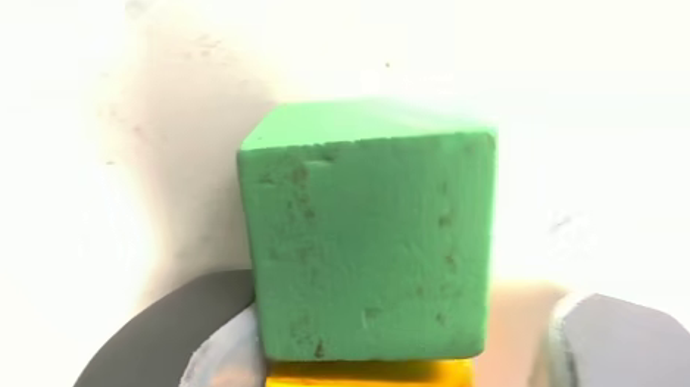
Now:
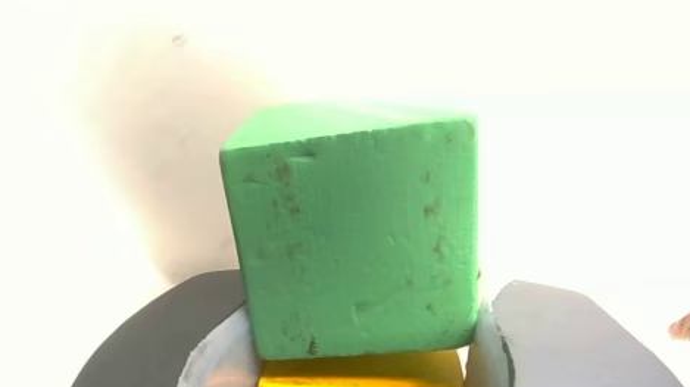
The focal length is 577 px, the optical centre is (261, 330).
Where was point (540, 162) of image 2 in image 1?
[564, 191]
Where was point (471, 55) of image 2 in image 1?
[489, 51]
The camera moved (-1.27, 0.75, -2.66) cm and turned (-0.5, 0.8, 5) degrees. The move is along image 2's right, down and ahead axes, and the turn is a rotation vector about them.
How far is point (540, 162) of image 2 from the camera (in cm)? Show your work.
Match in image 1: (564, 191)
Lens distortion: small
With the camera's turn undone = (564, 191) rotated by (0.5, -0.8, -5) degrees = (541, 161)
Parallax in x = 541 - 540 = 1 px, too small to triangulate
Depth ≈ 15.0 cm
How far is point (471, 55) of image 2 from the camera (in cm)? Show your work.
Match in image 1: (489, 51)
Lens distortion: small
With the camera's turn undone = (489, 51) rotated by (0.5, -0.8, -5) degrees = (455, 28)
Parallax in y = 28 - 55 = -27 px
Pixels from centre = 28 - 330 = -302 px
Depth = (focal length · move down - pixels from centre · move ahead) / parallax = (577 · 0.75 - (-302) · (-2.66)) / (-27) = (432.75 - 803.32) / (-27) = -370.57 / (-27) = 13.7 cm
